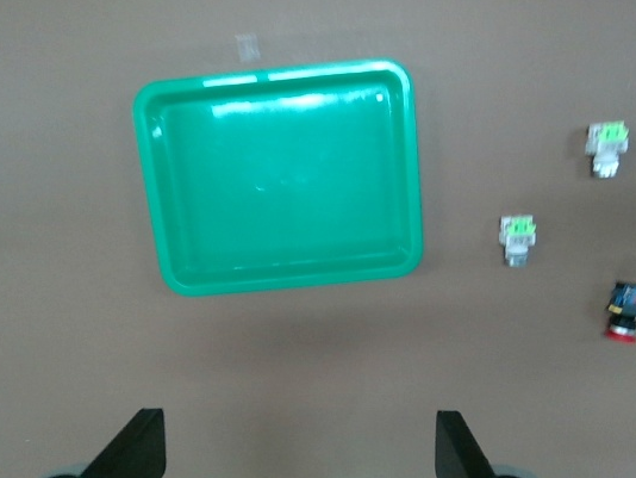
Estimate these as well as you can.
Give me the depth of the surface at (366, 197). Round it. ~59 centimetres
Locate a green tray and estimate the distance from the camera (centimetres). (286, 175), 59 centimetres
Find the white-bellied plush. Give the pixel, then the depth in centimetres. I can't find the white-bellied plush in this picture.
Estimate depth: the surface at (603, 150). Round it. ~55 centimetres
